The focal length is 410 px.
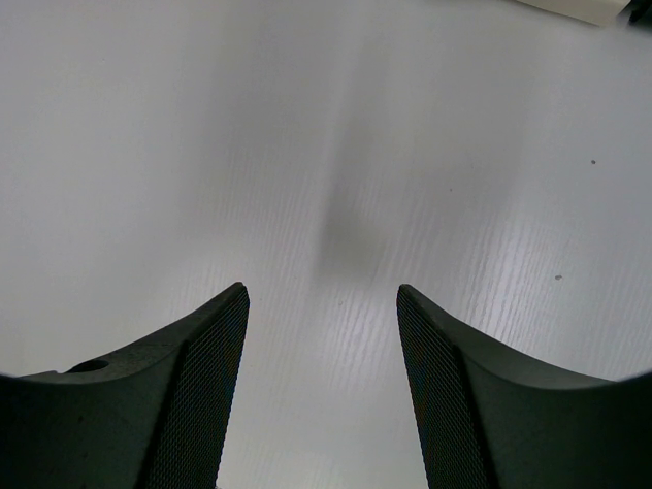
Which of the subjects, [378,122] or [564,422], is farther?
[378,122]

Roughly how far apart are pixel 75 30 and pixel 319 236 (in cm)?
22.9

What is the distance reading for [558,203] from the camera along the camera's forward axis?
0.241 m

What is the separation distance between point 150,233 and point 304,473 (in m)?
0.206

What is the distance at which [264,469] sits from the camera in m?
0.297

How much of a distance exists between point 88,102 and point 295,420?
0.897 ft

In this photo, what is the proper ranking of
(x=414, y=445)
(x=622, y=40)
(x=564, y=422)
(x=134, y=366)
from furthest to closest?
(x=414, y=445) → (x=622, y=40) → (x=134, y=366) → (x=564, y=422)

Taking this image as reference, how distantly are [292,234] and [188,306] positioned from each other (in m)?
0.095

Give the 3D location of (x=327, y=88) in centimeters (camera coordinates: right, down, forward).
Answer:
(0.1, -10.0, 25.8)

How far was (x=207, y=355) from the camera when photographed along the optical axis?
0.325 ft

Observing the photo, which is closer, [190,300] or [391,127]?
[391,127]

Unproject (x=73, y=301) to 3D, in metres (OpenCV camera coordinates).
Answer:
(-0.195, 0.044, 0.310)

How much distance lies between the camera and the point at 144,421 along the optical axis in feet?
0.218

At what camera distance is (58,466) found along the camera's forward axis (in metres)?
0.051

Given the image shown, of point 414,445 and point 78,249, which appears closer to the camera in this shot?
point 414,445

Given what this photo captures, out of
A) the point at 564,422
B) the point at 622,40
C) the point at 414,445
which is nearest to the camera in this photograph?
the point at 564,422

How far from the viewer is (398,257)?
0.261m

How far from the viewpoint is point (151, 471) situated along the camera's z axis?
0.073m

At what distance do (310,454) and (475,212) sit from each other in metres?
0.203

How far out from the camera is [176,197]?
0.285 metres

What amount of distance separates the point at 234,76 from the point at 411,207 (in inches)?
5.74

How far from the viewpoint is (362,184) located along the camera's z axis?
0.260 m

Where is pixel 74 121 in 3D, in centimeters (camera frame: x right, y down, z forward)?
(-18.4, -9.0, 29.3)
